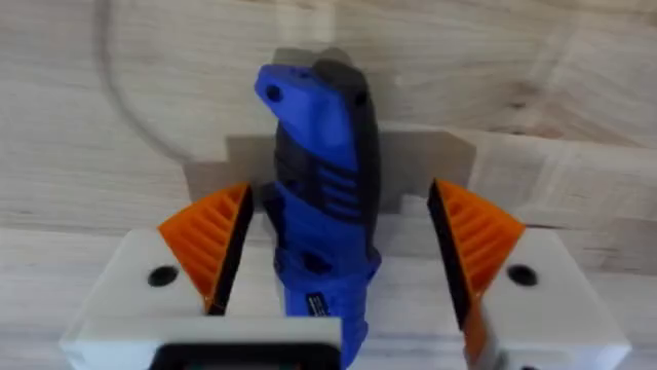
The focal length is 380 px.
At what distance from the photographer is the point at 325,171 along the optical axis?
154 millimetres

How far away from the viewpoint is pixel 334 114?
0.15 m

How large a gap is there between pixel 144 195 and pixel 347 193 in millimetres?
117

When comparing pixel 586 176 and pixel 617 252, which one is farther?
pixel 617 252

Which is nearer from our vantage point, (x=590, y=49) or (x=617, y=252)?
(x=590, y=49)

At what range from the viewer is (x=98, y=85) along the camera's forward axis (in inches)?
6.71

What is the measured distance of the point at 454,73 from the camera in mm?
172

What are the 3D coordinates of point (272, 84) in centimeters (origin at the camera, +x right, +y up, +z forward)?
(-2.5, 4.0, 15.7)

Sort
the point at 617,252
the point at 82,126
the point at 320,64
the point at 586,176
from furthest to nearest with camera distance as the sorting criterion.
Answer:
the point at 617,252 > the point at 586,176 > the point at 82,126 > the point at 320,64

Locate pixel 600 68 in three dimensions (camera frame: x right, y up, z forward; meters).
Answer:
(0.123, 0.051, 0.173)

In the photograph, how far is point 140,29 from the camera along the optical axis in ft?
0.52

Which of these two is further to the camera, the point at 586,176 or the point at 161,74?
the point at 586,176

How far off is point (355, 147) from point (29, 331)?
0.28 m

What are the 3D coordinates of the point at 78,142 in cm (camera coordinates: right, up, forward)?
(-12.6, 1.8, 18.5)

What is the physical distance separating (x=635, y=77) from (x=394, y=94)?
0.11 meters

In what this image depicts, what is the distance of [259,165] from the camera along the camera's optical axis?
0.642ft

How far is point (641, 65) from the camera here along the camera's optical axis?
173 millimetres

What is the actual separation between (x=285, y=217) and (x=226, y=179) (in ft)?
0.15

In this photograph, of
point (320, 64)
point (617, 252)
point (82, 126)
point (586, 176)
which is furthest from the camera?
point (617, 252)

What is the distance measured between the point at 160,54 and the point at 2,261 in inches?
6.92

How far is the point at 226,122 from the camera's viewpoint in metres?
0.18

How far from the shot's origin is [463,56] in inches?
6.61

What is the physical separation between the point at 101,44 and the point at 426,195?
173 millimetres
